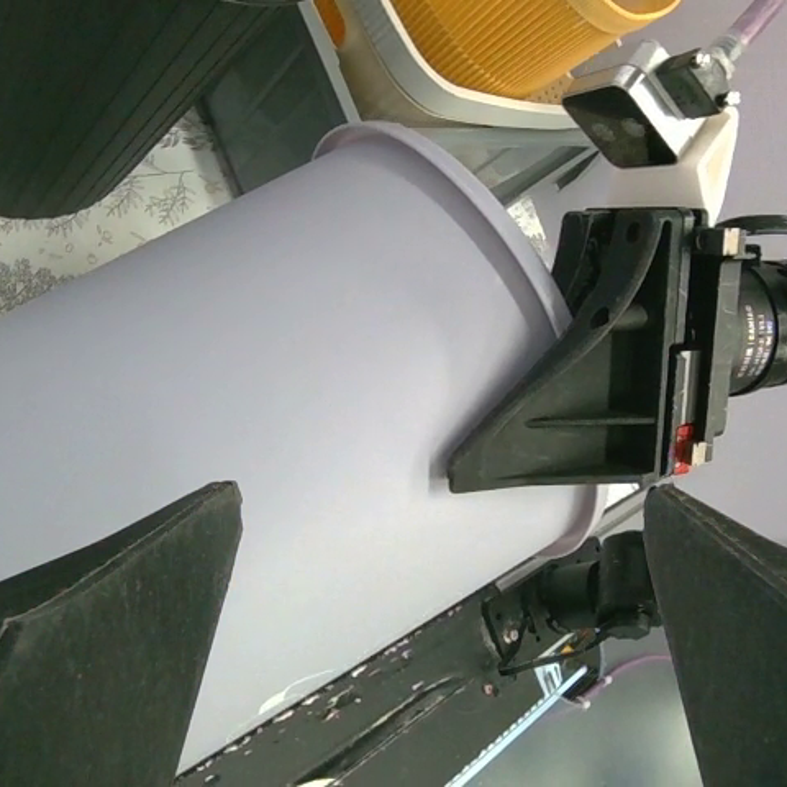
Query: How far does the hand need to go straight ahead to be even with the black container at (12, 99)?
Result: 10.4 inches
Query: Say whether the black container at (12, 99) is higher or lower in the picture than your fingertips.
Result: higher
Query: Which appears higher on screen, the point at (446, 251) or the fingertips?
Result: the point at (446, 251)
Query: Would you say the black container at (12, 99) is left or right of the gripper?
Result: left
